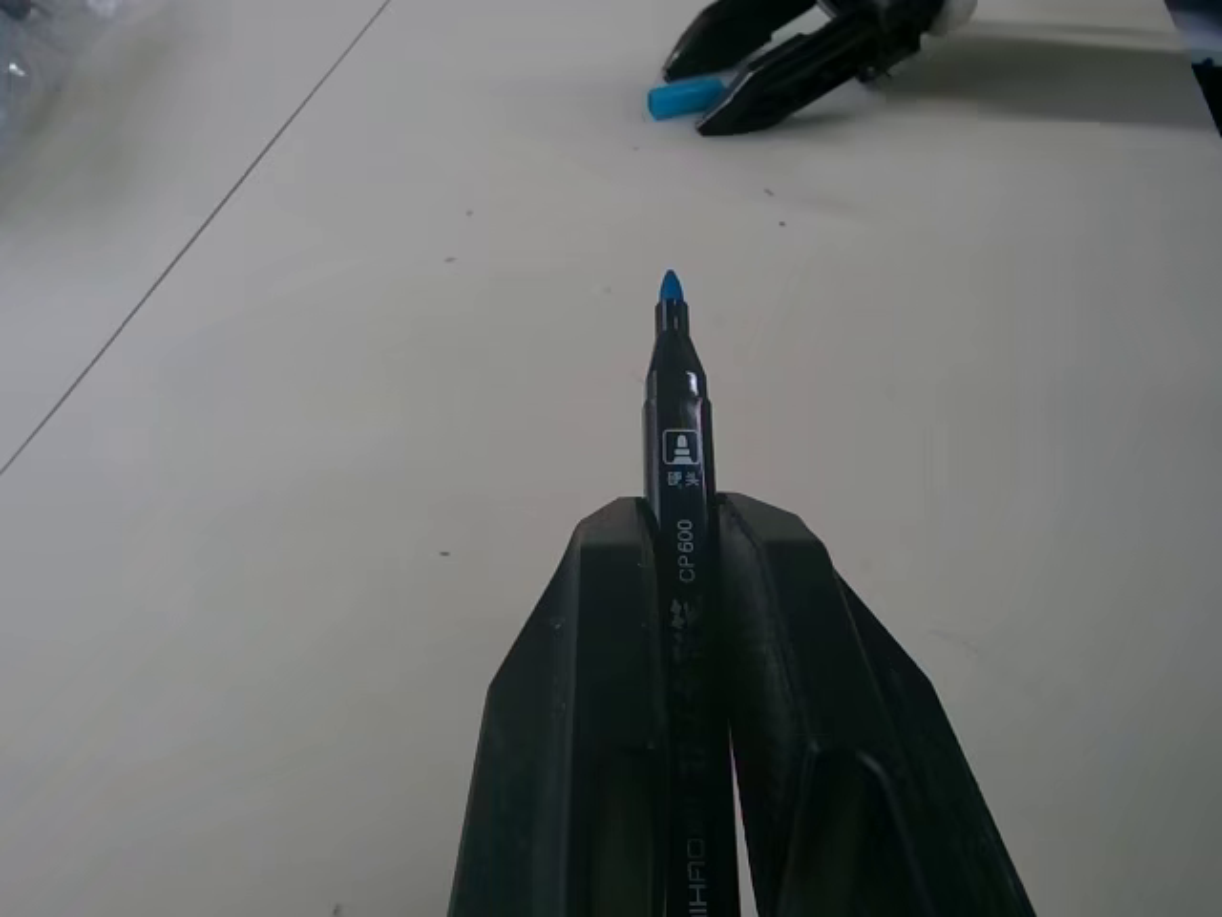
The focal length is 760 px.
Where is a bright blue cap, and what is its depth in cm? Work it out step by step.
Position in the image: (690, 96)
Opposite edges: (647, 105), (724, 90)
Apparent size = √((724 − 647)² + (105 − 90)²) = 78 px
Actual size ≈ 3.2 cm
Distance = focal length × actual size / apparent size = 760 × 3.2 / 78 = 31.2 cm
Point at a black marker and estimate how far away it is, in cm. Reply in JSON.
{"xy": [701, 868], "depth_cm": 7.2}
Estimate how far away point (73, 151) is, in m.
0.322
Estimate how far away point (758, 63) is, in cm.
29.2
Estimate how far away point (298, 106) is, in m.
0.336
